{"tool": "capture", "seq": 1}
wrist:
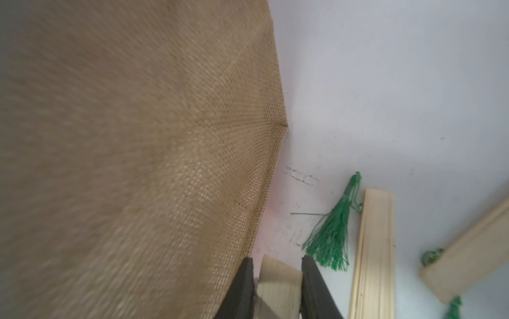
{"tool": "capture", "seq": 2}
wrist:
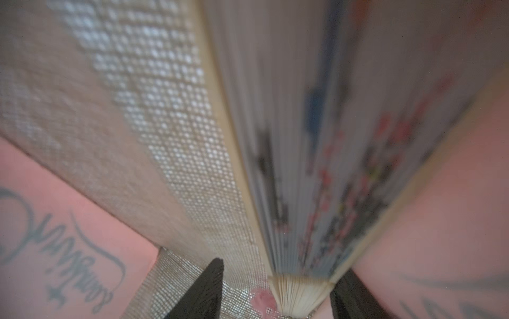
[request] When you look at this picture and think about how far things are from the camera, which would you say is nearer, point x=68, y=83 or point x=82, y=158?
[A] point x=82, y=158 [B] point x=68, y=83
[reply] B
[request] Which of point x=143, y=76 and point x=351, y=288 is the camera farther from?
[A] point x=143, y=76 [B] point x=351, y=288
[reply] B
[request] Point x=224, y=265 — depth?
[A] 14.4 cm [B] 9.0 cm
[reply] A
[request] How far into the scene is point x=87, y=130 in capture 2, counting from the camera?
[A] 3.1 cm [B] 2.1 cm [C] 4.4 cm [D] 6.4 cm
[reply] D
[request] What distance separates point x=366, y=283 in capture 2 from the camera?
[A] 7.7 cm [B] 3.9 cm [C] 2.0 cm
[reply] A
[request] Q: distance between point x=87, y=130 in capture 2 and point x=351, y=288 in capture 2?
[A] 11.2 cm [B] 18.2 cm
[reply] A
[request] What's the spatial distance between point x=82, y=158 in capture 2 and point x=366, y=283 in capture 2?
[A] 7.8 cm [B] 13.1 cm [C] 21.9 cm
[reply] B
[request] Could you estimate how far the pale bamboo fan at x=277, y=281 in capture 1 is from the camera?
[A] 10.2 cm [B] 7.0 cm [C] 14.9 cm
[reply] B
